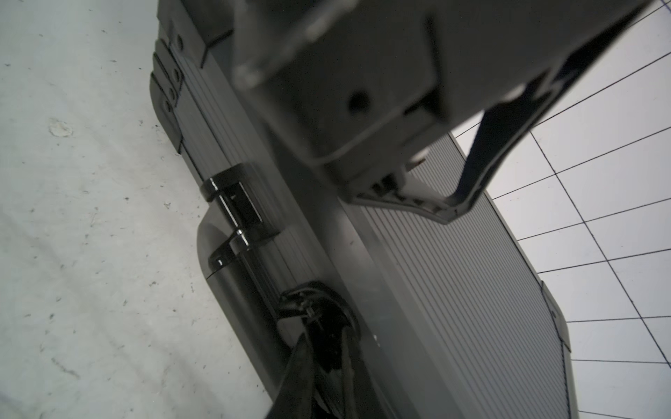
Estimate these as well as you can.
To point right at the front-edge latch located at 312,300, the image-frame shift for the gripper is up.
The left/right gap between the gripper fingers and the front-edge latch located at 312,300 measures 0.3 in to the left.
